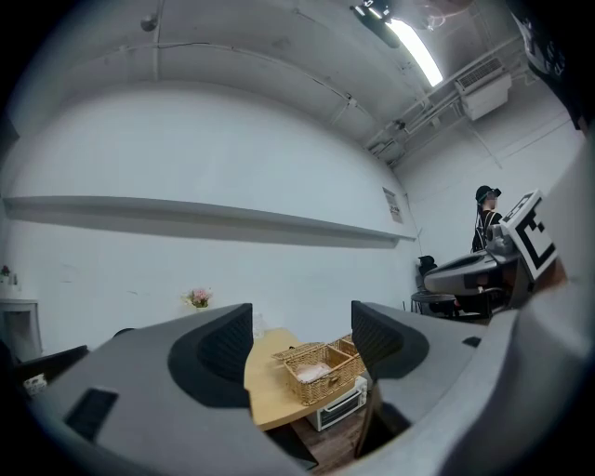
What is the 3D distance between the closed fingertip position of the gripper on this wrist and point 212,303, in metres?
0.828

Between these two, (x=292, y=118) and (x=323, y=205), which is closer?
(x=323, y=205)

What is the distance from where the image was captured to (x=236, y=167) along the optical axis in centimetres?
83.4

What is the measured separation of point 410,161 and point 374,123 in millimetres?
1208

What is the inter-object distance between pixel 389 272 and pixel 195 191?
208.2 centimetres

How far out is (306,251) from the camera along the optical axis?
3.578 ft

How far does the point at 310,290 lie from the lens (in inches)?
39.53

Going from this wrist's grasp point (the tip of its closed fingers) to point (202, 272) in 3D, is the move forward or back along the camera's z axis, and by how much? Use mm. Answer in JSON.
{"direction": "forward", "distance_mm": 593}

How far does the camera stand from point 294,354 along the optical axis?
0.381 meters

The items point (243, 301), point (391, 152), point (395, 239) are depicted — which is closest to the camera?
point (243, 301)

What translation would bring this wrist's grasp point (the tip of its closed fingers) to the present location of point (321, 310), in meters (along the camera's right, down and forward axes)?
(0.157, 0.517, 0.878)

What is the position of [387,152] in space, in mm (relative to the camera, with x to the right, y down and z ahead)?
(1660, -1603, 2159)

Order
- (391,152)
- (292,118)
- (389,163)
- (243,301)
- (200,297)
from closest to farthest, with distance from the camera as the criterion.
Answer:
(200,297) → (243,301) → (292,118) → (391,152) → (389,163)

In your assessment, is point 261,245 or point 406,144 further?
point 406,144

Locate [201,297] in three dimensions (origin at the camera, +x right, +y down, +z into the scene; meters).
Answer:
(-0.458, 0.288, 0.543)

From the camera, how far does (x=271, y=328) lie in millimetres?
786

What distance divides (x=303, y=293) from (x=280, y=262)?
0.281m

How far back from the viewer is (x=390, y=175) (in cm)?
235.0

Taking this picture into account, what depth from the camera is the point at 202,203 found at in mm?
668

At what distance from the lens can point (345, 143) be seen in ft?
5.787

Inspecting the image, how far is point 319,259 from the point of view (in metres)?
1.123

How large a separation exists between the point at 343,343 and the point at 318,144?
5.654 ft

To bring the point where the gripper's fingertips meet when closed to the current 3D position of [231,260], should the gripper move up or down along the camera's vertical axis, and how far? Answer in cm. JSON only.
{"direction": "down", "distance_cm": 9.8}

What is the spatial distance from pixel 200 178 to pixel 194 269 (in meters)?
0.533

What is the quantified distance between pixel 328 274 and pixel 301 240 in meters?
0.365

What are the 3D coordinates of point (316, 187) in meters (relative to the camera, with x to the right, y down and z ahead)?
(0.143, -0.414, 1.134)

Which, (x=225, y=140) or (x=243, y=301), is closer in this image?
(x=243, y=301)
